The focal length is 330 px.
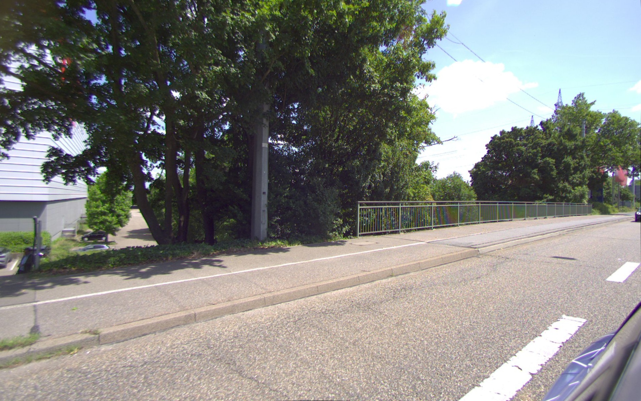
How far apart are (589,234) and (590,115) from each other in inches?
1541

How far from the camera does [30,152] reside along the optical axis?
40.6m

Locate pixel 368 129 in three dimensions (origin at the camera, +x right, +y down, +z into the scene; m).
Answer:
(1.96, -2.43, 12.37)

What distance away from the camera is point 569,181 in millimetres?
37477

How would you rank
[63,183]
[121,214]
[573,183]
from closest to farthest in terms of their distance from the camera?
[63,183]
[573,183]
[121,214]

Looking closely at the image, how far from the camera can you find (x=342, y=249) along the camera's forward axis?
878cm

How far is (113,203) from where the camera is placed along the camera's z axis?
56.5 feet

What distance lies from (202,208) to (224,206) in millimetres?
1786

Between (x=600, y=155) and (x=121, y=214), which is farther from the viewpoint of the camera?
(x=121, y=214)

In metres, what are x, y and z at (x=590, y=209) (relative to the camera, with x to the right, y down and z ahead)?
(28.83, 1.29, 34.89)

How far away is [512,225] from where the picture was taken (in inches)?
647

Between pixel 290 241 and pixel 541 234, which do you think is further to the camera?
pixel 541 234

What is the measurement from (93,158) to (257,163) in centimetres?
717

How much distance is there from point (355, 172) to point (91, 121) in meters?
8.06

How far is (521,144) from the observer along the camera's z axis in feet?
133

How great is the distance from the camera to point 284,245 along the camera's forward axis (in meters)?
9.54

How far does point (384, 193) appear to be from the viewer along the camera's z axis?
12690 millimetres

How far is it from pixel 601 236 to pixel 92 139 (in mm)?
17999

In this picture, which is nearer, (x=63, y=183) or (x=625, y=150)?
(x=63, y=183)

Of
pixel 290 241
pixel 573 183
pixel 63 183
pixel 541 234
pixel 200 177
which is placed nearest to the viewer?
pixel 200 177

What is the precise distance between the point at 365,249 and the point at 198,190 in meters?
6.87

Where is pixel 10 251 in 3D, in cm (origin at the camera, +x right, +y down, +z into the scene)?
(-2948, 508, 3193)

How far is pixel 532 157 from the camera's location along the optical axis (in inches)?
1601
